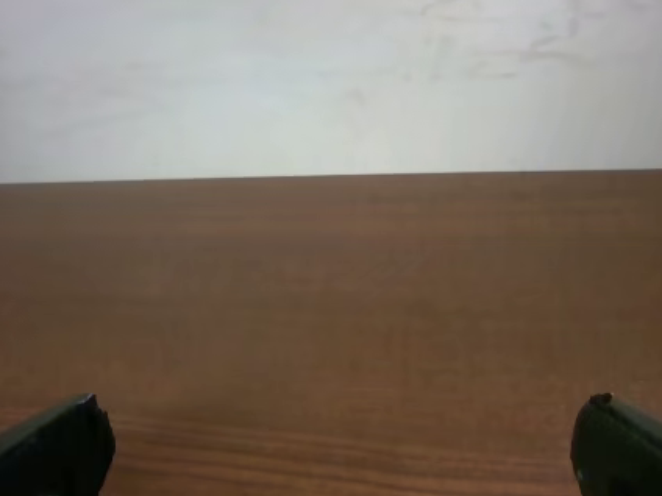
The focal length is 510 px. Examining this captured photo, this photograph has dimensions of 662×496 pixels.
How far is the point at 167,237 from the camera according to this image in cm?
53.2

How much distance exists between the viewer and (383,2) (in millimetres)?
526

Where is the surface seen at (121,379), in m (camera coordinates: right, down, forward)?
(-0.147, 0.092, 0.357)

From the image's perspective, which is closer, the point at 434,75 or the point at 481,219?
the point at 481,219

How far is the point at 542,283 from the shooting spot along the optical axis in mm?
410

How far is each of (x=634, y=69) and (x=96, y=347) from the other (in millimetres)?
584

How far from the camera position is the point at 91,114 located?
64.0 centimetres

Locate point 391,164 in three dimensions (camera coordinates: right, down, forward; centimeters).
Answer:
(7.4, -10.3, 62.0)

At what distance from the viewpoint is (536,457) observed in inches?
10.87

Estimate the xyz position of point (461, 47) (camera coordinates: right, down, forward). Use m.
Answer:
(0.141, -0.217, 0.539)

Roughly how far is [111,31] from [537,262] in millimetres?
529

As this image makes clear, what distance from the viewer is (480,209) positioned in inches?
20.68

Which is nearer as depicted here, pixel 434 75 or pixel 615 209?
pixel 615 209

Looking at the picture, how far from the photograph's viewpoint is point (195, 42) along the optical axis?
57.6 cm

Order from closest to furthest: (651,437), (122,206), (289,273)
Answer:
(651,437), (289,273), (122,206)

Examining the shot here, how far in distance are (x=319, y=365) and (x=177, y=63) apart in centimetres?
42.0

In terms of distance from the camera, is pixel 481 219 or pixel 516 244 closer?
pixel 516 244

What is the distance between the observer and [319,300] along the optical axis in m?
0.418

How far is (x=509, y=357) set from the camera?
0.341m

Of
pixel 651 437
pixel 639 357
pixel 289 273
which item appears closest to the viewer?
pixel 651 437

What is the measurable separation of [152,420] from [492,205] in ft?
1.265

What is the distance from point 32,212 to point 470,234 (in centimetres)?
51.6

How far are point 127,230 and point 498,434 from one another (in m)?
0.433
